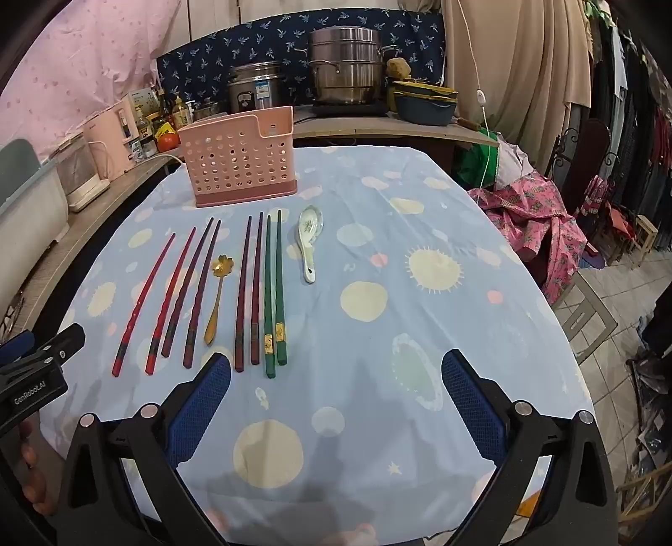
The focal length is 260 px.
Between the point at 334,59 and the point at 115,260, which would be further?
the point at 334,59

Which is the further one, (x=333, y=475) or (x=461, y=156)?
(x=461, y=156)

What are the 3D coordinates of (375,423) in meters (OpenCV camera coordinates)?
(0.028, 0.103, 0.171)

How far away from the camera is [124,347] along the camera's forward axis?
0.690 feet

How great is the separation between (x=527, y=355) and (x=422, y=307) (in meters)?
0.12

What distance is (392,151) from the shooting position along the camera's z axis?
21.89 inches

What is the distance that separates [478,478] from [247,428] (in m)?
0.18

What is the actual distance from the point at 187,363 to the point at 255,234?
191 mm

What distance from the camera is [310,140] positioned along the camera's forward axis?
0.68 metres

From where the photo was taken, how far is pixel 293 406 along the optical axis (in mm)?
181

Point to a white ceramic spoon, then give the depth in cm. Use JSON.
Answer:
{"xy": [309, 243], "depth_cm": 31.3}

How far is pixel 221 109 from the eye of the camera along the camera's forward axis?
92.9 centimetres

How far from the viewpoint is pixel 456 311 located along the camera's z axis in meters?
0.24

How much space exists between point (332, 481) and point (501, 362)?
6.95 inches

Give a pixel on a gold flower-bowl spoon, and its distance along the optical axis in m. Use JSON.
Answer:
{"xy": [222, 265], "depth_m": 0.285}

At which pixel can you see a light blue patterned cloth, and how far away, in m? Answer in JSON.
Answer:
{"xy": [420, 315], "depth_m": 0.239}

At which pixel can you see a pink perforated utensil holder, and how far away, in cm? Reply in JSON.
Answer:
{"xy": [241, 161], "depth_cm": 35.8}

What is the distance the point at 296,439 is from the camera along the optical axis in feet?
0.53

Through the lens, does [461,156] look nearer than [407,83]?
No

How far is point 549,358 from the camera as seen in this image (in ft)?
0.64

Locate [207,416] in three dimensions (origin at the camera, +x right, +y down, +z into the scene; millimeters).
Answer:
(-51, 52, 83)

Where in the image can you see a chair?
(592,316)
